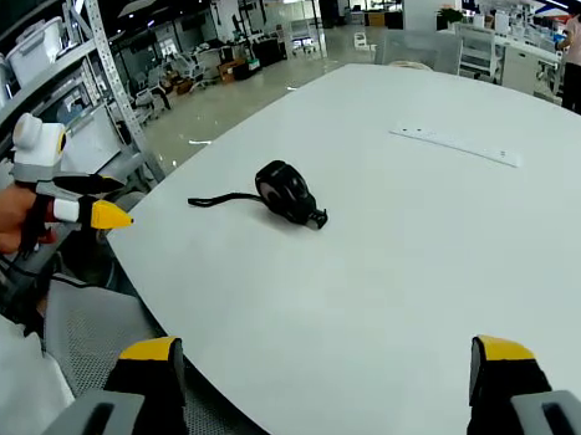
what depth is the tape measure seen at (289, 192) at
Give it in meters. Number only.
0.372
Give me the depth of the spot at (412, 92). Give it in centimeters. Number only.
70.2
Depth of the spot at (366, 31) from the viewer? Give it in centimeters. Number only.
469.1
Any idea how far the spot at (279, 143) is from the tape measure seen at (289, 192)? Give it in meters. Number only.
0.277
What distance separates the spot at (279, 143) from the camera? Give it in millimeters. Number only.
610
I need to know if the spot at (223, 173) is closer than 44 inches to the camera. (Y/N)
Y
